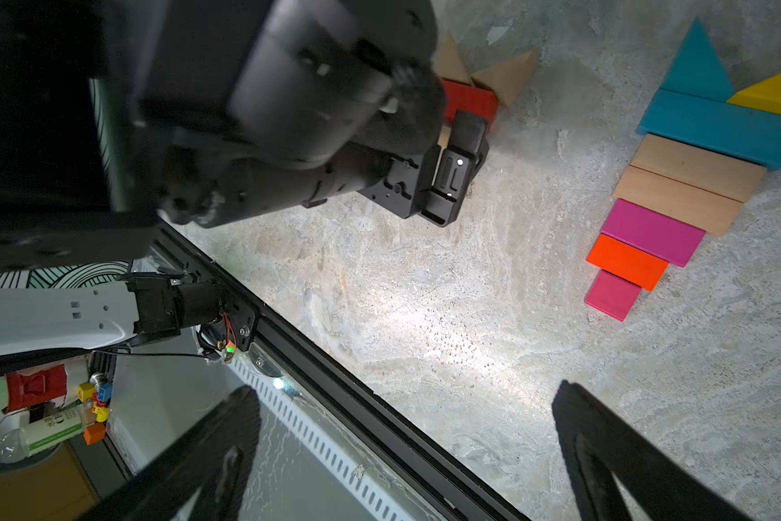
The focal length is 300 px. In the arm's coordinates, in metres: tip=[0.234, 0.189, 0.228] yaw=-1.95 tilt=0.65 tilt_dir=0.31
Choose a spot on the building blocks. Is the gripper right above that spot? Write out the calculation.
Building blocks: at (690, 173)
Going straight down, the gripper lands at: (504, 314)
Offset right in the image ≈ 0.136 m
Offset up in the image ≈ 0.111 m
Image right, in the arm's axes = (cos(yaw), sin(yaw)) = (cos(-1.95), sin(-1.95)) = (-0.370, -0.929)
Image up, in the arm's axes = (-sin(yaw), cos(yaw)) = (0.929, -0.370)
Move = offset right × image right + offset up × image up = 0.136 × (-0.370, -0.929) + 0.111 × (0.929, -0.370) = (0.053, -0.167) m
Target = tip + move = (0.234, 0.189) + (0.053, -0.167) = (0.287, 0.022) m
Length of the move = √(0.053² + (-0.167)²) = 0.175 m
Lined up (within 0.02 m)? 0.175 ≥ 0.02, so no
